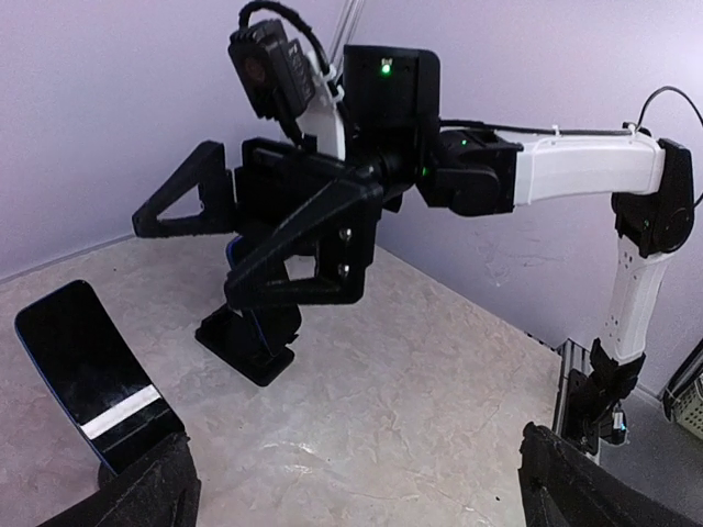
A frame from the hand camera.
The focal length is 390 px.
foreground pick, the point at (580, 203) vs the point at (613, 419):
the point at (613, 419)
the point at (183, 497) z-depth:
84 mm
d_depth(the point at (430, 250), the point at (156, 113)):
317 mm
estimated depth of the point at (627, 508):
50 mm
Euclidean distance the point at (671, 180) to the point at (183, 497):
434 mm
